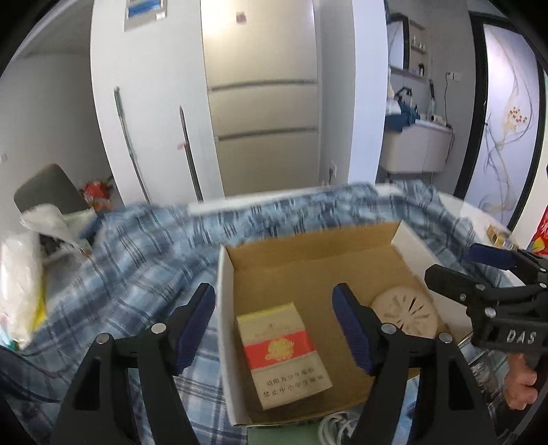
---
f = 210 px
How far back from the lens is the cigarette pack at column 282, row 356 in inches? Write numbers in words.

Six inches

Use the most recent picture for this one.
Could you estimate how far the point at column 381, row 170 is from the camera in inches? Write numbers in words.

Sixty-six inches

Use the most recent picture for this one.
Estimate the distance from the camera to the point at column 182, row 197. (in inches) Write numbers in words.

Sixty-one inches

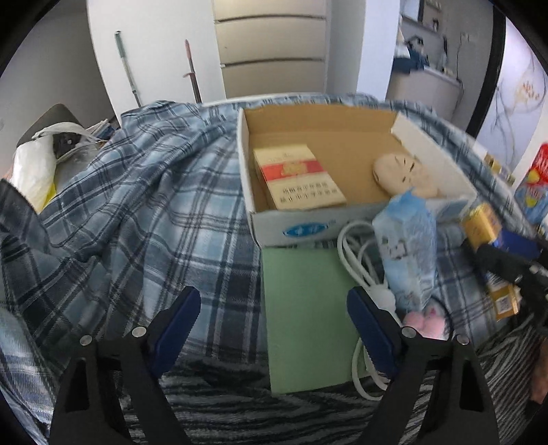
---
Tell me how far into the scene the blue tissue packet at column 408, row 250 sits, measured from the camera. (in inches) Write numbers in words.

Four inches

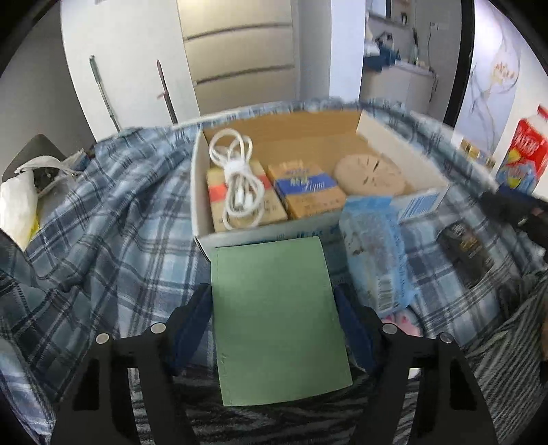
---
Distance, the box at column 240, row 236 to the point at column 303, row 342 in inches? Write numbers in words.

Three inches

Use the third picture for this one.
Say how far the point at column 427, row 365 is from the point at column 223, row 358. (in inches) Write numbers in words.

Four inches

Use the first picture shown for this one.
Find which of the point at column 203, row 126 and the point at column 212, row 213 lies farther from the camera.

The point at column 203, row 126

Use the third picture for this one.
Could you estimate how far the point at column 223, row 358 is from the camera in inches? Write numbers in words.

Four inches

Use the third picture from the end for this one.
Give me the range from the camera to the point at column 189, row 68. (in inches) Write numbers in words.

Thirty-nine inches

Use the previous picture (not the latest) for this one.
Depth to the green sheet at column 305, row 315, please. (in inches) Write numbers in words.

Five inches

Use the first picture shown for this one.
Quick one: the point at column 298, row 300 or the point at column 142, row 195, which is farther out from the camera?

The point at column 142, row 195

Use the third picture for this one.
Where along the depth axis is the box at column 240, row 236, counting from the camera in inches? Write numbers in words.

Five inches

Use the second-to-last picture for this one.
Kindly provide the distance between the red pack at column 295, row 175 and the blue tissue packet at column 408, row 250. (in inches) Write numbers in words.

Four inches

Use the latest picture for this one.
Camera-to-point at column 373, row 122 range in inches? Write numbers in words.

Ten inches

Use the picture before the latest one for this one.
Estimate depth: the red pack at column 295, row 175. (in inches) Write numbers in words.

Seven inches

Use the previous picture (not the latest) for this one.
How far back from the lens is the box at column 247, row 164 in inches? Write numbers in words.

Six inches

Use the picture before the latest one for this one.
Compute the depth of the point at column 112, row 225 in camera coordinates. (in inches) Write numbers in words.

Six inches

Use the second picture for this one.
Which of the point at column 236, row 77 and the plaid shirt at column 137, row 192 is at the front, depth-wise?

The plaid shirt at column 137, row 192

